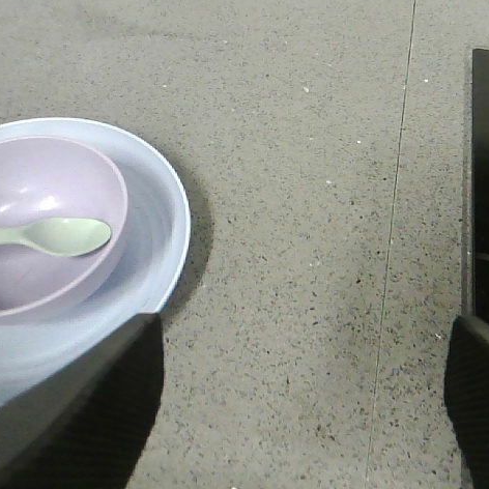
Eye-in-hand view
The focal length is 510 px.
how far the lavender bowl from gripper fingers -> Approximately 12.9 in.
